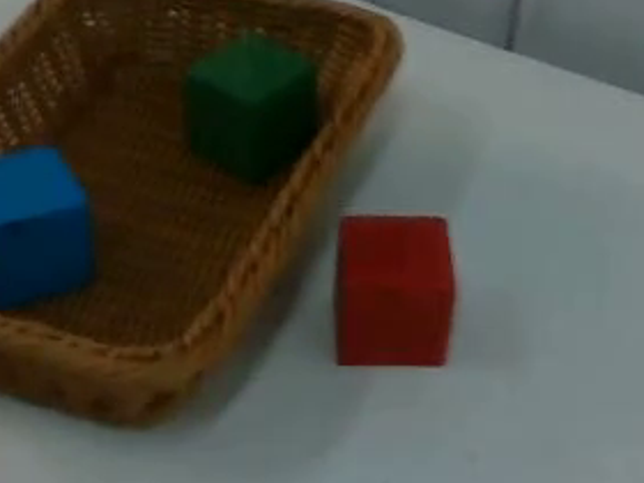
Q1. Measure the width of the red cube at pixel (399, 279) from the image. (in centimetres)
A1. Close to 5 centimetres.

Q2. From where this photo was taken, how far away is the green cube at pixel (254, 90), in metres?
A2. The camera is 0.68 metres from the green cube at pixel (254, 90).

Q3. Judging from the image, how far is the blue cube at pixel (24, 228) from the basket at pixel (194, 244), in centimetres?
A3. About 10 centimetres.

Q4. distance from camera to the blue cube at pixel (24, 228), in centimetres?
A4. Somewhere near 62 centimetres.

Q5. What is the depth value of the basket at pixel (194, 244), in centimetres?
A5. 68 centimetres from the camera.

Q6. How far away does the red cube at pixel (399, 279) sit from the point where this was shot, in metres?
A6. I'd say 0.60 metres.

